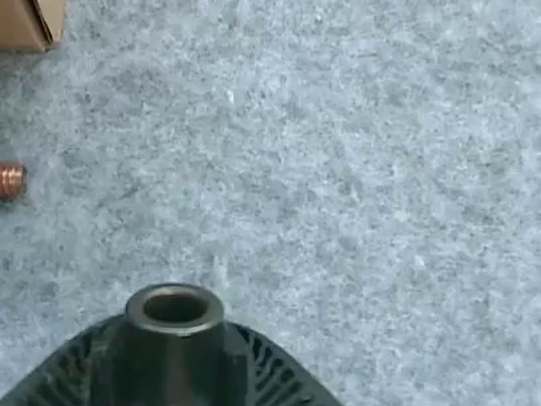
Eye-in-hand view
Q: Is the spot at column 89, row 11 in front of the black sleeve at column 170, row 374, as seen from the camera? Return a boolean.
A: False
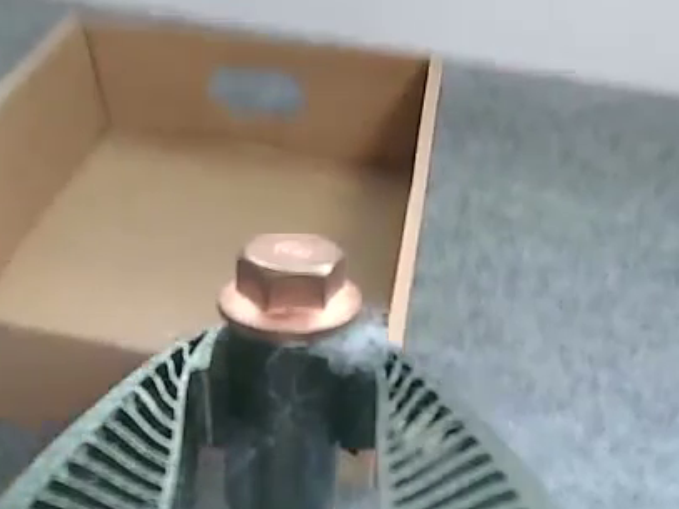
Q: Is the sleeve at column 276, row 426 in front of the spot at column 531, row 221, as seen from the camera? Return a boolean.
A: True
